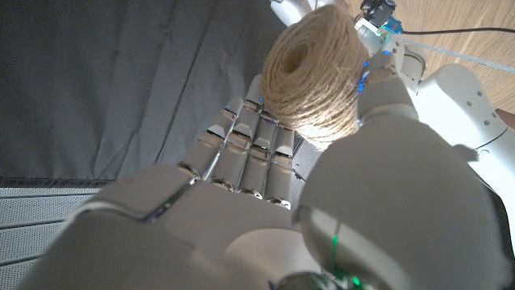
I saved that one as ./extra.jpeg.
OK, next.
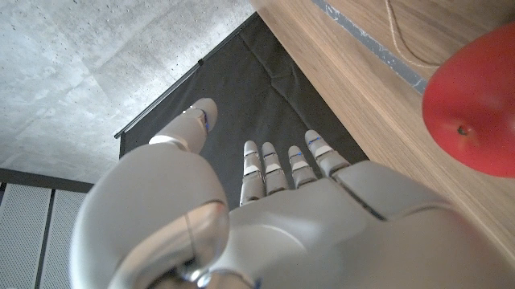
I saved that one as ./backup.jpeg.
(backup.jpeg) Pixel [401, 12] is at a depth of 179 mm.
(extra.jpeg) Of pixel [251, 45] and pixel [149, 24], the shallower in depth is pixel [149, 24].
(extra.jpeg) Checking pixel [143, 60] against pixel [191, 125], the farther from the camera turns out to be pixel [191, 125].
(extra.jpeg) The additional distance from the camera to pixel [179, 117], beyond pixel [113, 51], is 177 mm.
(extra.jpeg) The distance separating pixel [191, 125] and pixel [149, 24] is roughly 290 mm.
